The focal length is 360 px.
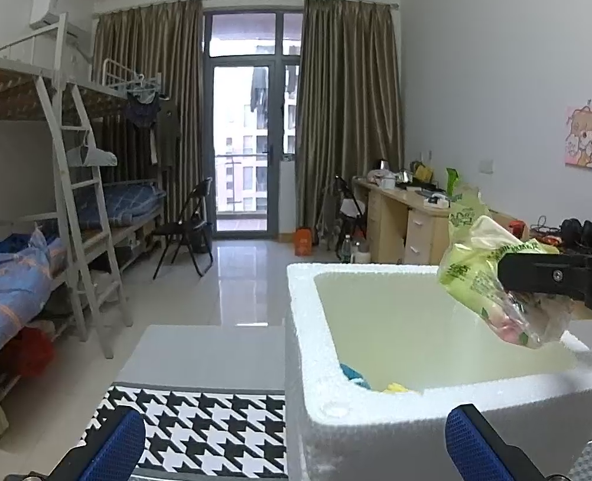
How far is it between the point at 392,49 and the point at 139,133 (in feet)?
9.155

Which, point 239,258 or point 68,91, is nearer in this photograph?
point 68,91

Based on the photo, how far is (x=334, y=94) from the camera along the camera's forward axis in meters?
3.547

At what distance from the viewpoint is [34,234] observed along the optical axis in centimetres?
124.6

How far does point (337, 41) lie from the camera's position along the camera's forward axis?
3.407 meters

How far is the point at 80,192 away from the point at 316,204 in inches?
91.26

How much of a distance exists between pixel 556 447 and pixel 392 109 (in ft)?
12.729

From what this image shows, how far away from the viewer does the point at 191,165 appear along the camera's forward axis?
3614 millimetres

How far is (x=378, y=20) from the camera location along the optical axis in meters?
3.390

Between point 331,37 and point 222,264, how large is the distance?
2572 millimetres

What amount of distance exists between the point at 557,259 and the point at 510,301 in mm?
34

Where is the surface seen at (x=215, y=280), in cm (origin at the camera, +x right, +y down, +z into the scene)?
(-61.5, 30.3, 274.3)

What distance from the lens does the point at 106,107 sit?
8.984 feet

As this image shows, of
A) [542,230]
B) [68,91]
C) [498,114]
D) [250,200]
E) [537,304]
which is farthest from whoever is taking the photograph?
[250,200]

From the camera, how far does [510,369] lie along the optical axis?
20.1 centimetres

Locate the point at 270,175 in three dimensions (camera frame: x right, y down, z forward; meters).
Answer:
(-0.272, -0.705, 3.872)

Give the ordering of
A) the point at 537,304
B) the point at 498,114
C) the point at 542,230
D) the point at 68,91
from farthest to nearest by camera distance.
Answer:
the point at 498,114 → the point at 68,91 → the point at 542,230 → the point at 537,304

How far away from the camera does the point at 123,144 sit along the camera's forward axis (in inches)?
137.48

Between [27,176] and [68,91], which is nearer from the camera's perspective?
[68,91]

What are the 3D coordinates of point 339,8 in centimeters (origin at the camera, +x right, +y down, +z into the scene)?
(45.5, -252.6, 332.7)

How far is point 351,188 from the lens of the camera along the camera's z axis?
3.643 m

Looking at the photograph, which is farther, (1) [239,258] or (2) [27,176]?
(1) [239,258]

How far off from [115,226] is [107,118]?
153.6 centimetres
